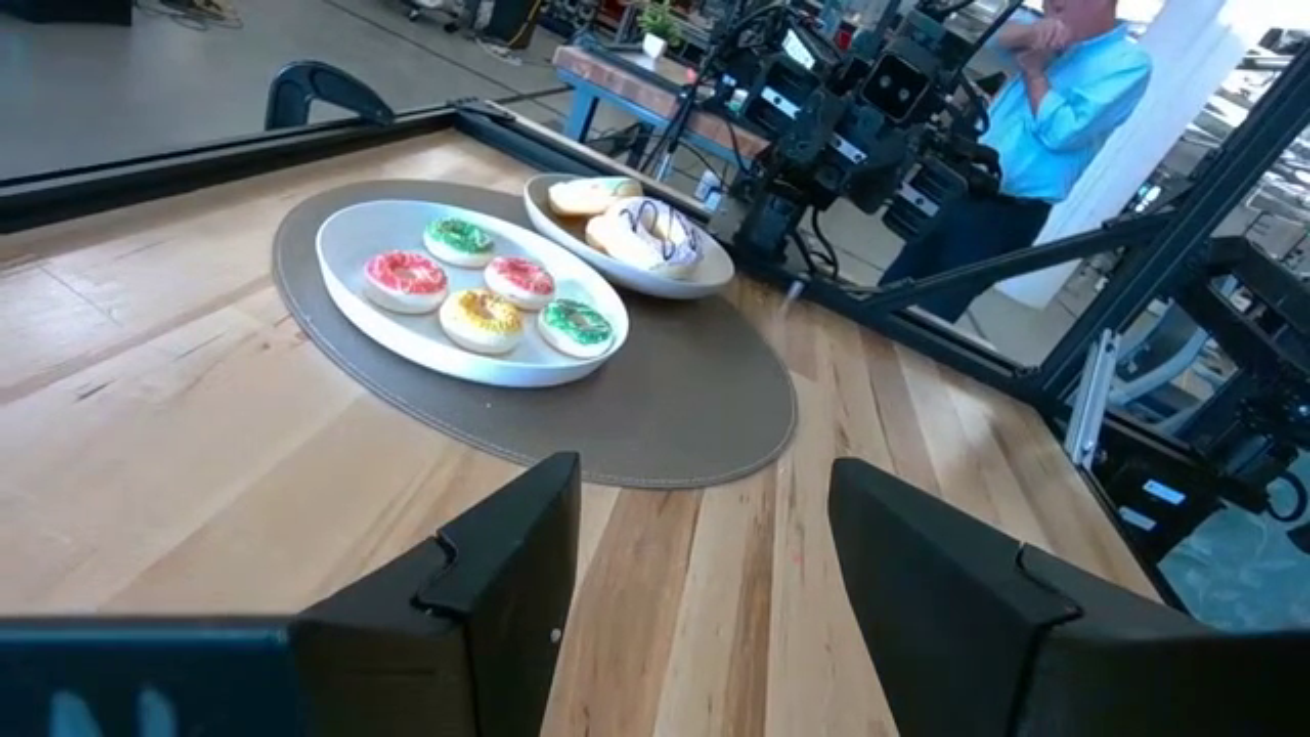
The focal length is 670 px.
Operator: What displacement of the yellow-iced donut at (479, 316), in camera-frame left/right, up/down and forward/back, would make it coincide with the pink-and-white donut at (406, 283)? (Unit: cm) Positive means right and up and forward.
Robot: (-4.2, 1.9, -0.8)
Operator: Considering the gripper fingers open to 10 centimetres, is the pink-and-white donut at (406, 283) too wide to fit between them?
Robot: no
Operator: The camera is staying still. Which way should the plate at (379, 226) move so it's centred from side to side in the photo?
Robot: right
